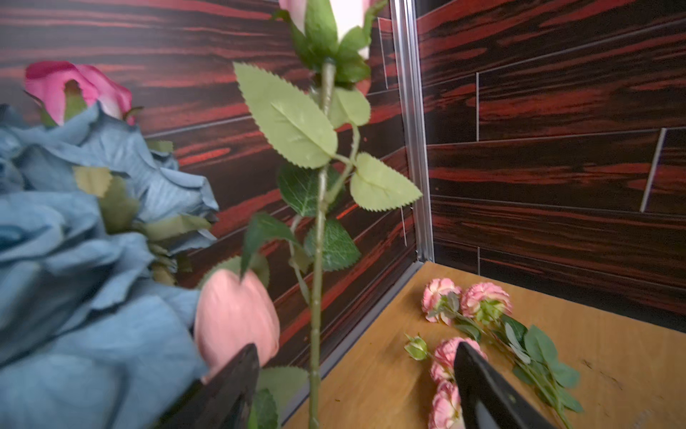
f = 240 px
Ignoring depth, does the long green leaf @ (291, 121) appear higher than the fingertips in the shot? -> Yes
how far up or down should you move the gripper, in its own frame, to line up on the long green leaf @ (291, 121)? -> Up 3.0 in
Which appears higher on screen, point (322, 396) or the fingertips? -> The fingertips
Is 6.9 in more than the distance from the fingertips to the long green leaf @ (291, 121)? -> Yes
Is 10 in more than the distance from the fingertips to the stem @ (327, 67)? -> Yes
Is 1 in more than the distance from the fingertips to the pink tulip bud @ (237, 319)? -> No
